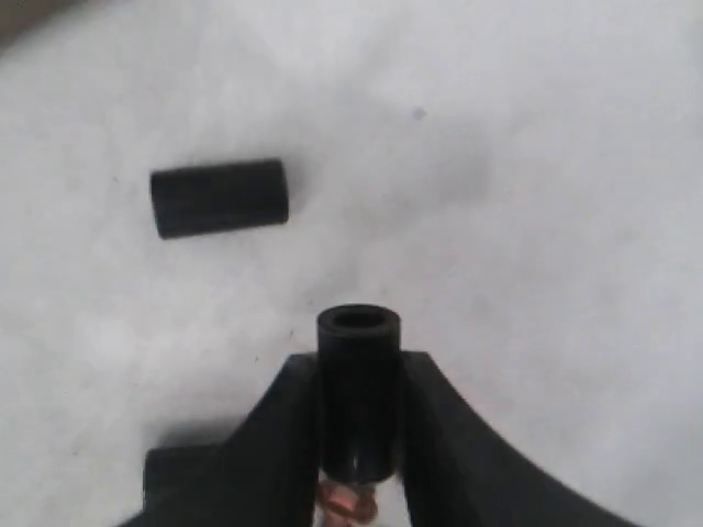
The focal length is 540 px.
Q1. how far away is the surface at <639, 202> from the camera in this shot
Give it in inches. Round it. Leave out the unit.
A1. 7

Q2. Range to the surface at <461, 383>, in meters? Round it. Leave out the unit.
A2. 0.17

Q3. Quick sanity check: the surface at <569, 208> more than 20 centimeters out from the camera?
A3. no

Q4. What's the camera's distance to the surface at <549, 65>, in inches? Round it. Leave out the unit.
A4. 6

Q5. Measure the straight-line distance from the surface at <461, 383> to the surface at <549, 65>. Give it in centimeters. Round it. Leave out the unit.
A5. 10

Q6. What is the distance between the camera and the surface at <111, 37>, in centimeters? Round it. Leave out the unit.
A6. 12

